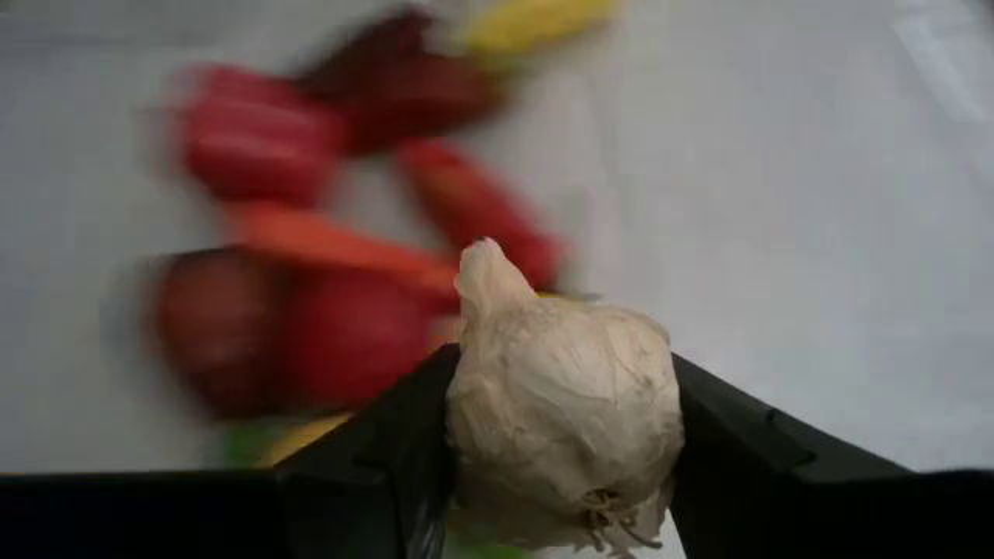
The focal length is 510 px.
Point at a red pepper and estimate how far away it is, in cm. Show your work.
Position in the image: (264, 137)
Endpoints: (243, 198), (276, 80)
Apparent size = √((276 − 243)² + (198 − 80)²) = 123 px
Actual size ≈ 6.6 cm
Distance = focal length × actual size / apparent size = 510 × 6.6 / 123 = 27.4 cm
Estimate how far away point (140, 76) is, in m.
0.350
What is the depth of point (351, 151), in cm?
30.8
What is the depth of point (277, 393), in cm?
21.7
